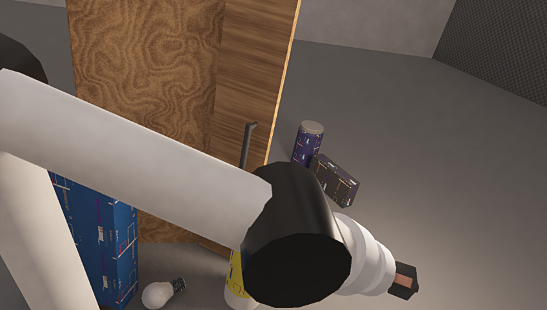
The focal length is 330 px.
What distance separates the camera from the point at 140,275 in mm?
660

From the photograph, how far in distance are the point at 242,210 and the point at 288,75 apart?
1.909 meters

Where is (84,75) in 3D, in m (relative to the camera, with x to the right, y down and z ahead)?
(-0.300, -0.126, 0.525)

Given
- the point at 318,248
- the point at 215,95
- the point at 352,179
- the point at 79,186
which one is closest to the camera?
the point at 318,248

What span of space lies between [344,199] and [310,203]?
0.765 m

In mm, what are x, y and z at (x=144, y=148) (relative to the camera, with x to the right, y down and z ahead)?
(-89, -4, 229)

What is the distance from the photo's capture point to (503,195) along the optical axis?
1245 mm

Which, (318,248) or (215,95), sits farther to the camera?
(215,95)

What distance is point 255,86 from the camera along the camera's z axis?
0.540m

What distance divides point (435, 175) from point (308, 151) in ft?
1.822

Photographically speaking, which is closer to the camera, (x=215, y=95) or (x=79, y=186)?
(x=79, y=186)

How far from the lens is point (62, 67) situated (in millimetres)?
1492

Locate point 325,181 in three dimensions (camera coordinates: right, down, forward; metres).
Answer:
(0.160, 0.083, 1.021)

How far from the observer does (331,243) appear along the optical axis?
21.0 cm

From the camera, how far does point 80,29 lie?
49.1 cm

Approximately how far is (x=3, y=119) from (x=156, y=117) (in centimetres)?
36.8

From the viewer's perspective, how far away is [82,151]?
222mm

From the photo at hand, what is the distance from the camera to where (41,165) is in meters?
0.234

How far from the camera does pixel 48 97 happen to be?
232mm

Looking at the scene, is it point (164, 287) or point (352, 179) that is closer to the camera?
point (164, 287)

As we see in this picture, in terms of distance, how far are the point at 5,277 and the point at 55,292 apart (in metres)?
0.390

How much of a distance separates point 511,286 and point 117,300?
0.911 m

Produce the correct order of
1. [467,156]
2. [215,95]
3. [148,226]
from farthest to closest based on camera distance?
[467,156], [148,226], [215,95]
